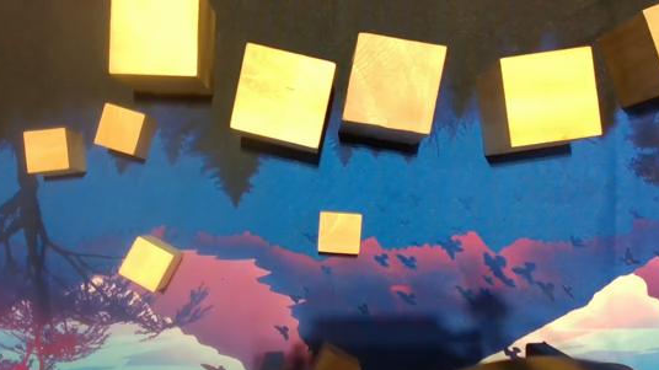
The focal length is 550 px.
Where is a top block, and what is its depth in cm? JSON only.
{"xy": [537, 87], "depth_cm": 36.5}
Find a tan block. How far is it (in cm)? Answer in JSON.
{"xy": [647, 44], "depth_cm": 37.0}
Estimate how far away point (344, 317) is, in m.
0.42
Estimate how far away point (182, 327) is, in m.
0.43
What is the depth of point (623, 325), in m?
0.42
